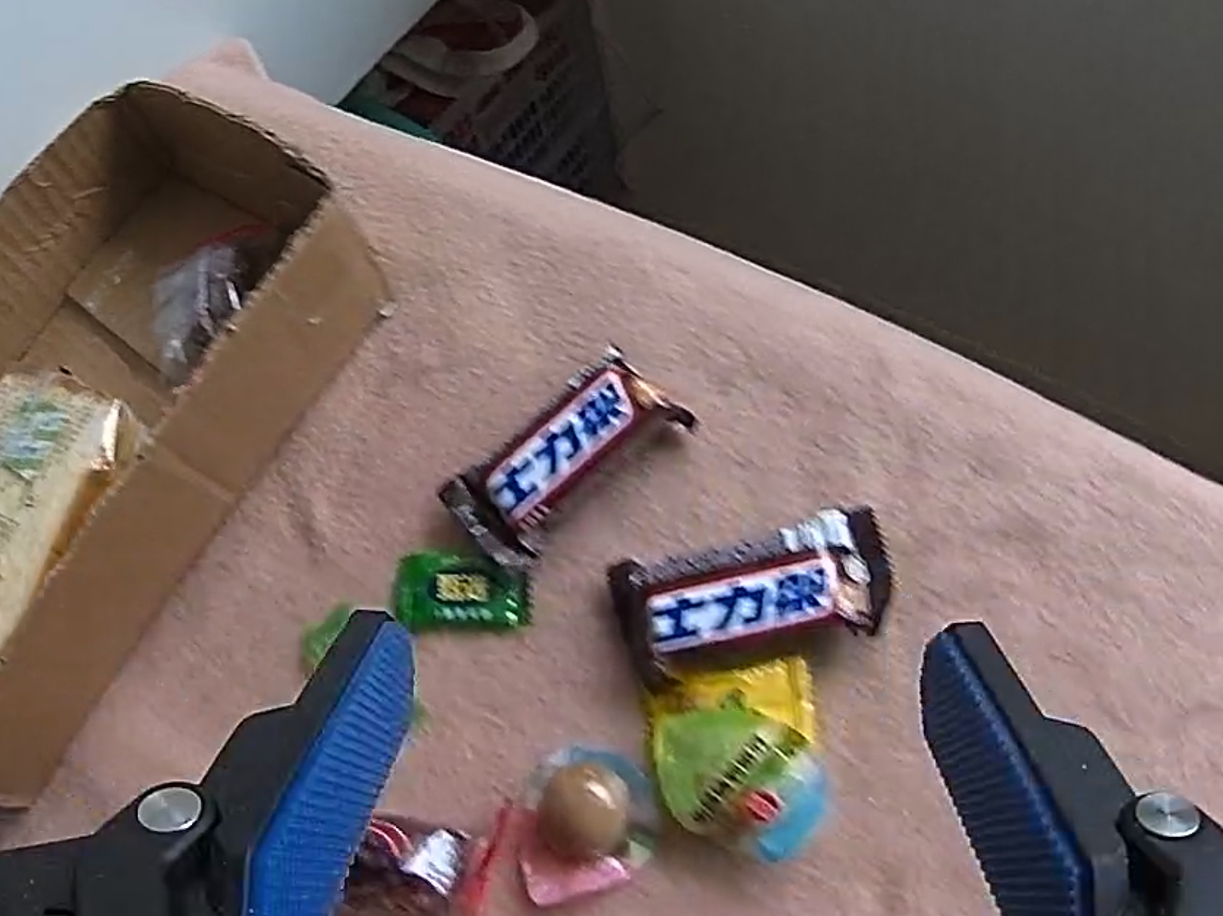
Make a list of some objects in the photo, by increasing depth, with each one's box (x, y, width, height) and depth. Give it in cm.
1. round brown candy: [537, 762, 94, 98]; 22.9 cm
2. chocolate bar: [607, 507, 285, 180]; 24.7 cm
3. chocolate bar: [440, 347, 255, 222]; 27.0 cm
4. green wrapped candy: [392, 551, 139, 82]; 27.2 cm

